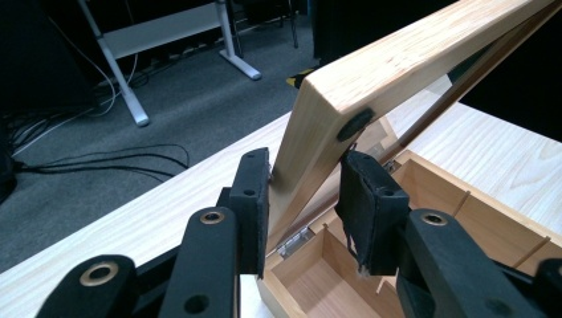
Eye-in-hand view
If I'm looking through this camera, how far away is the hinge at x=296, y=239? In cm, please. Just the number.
26.9
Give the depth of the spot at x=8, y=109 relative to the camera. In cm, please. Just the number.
170.8
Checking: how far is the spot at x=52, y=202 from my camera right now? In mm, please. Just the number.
1300
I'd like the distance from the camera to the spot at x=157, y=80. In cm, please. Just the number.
206.6
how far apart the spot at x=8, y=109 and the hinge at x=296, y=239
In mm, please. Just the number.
2216
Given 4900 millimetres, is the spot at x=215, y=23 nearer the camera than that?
yes
